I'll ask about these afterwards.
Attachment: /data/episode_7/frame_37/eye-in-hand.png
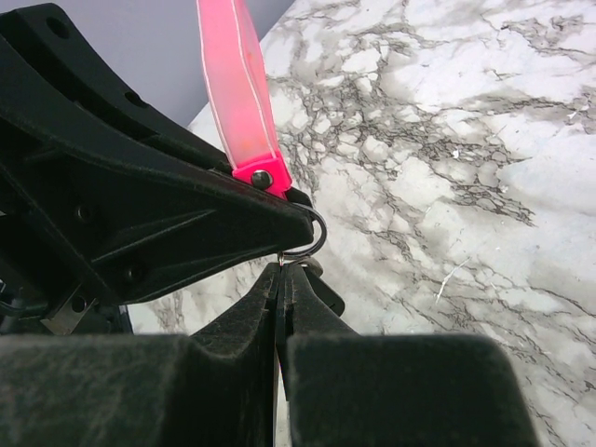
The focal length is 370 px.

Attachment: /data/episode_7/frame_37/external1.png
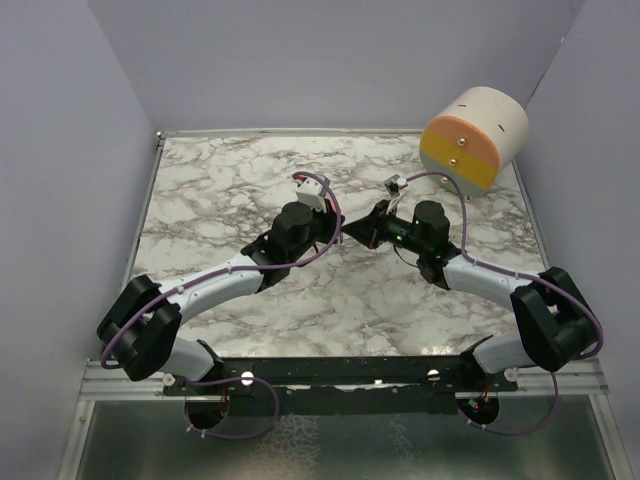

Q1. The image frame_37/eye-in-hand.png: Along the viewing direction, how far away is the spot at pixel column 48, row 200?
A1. Around 0.117 m.

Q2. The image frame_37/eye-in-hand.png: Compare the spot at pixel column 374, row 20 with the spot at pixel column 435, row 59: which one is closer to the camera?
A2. Looks like the spot at pixel column 435, row 59.

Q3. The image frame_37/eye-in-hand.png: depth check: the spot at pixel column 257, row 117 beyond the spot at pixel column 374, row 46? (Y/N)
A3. N

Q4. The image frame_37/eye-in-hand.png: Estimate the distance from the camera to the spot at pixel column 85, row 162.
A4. Depth: 0.119 m.

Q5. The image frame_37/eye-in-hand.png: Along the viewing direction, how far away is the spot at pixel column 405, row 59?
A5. Maybe 0.410 m.

